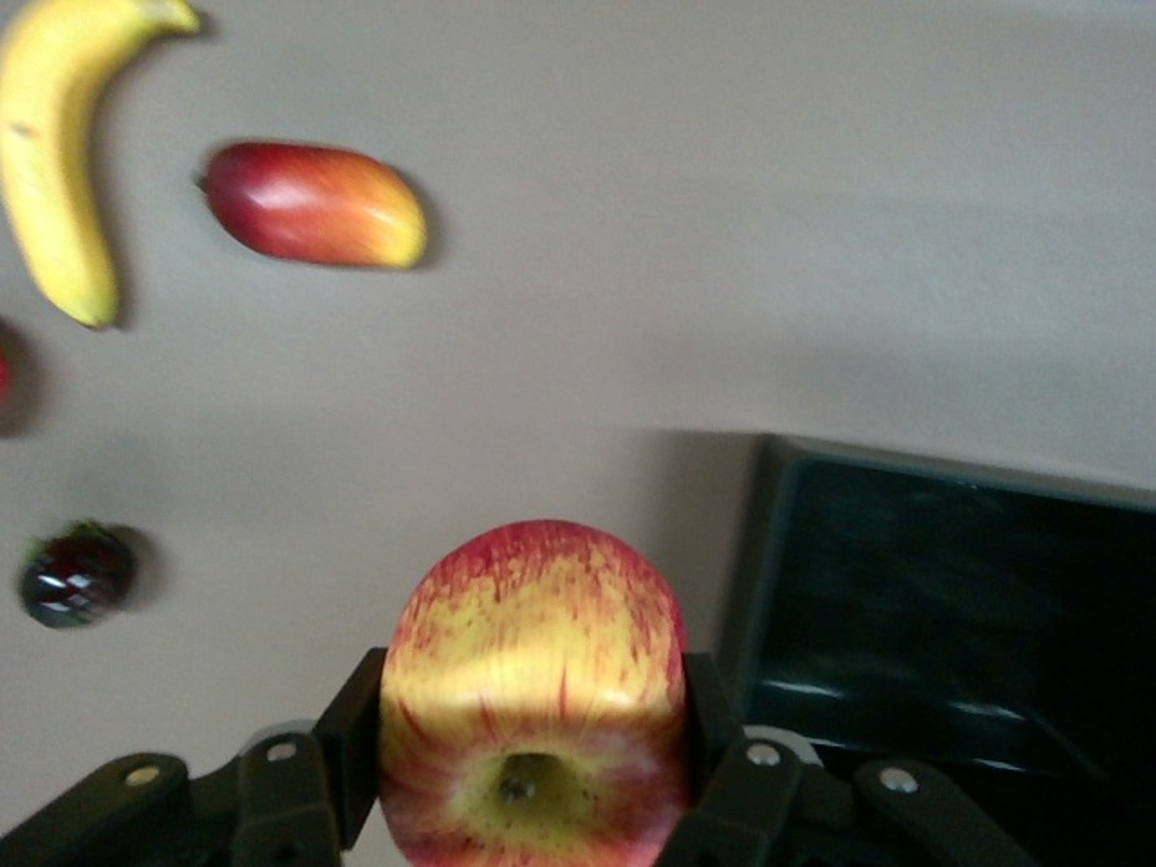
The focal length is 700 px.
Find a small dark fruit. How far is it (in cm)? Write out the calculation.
Position in the image: (78, 573)
Endpoints: (55, 536), (98, 618)
Apparent span = √((98 − 55)² + (618 − 536)²) = 93 px
True span ≈ 5.6 cm
Distance = focal length × true span ÷ apparent span = 700 × 5.6 ÷ 93 = 42.2 cm
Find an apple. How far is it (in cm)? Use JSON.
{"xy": [533, 687], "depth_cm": 12.2}
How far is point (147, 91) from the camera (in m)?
0.40
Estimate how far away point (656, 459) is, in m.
0.46
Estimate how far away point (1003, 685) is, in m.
0.48
